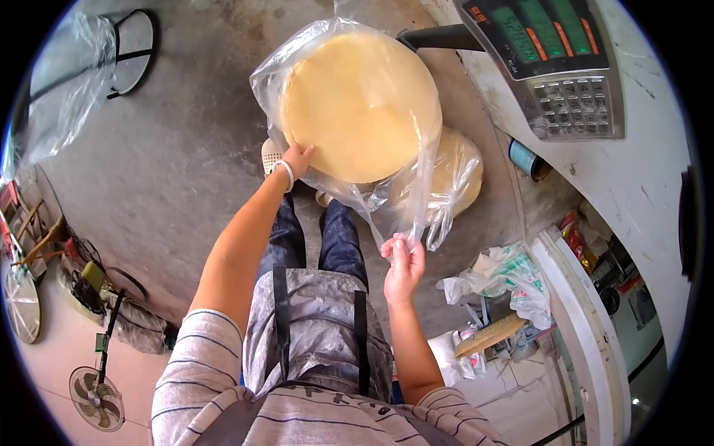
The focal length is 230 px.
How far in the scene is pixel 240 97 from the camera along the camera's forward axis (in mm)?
614

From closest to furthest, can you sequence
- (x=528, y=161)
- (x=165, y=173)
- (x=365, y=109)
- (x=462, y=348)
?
(x=365, y=109), (x=528, y=161), (x=165, y=173), (x=462, y=348)

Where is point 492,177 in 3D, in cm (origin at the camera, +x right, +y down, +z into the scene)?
(69.6, -22.8, 93.6)

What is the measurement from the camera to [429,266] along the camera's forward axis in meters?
1.399

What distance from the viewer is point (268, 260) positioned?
57.5 cm

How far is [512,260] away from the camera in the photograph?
1.252m

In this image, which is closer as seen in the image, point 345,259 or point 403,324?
point 403,324

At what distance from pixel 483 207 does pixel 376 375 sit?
1.009 meters

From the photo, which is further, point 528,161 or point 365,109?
point 528,161

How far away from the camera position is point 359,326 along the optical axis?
1.599 feet

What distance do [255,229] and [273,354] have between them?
302mm

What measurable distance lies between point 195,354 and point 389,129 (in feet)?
1.940

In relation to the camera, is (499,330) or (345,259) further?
(499,330)

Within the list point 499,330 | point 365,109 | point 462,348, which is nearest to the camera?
point 365,109

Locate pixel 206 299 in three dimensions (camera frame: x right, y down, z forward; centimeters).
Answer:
(-16.6, 8.8, 22.1)

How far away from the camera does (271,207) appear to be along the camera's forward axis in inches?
15.25

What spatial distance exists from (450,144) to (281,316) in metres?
0.688

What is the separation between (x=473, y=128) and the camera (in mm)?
768

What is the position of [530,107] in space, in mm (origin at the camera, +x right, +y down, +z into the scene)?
(220, -142, 184)

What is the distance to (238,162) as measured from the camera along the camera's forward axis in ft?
2.542

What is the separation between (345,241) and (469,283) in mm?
1205

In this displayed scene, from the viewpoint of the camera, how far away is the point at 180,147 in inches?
26.88

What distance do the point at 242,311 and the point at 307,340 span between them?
0.233 m
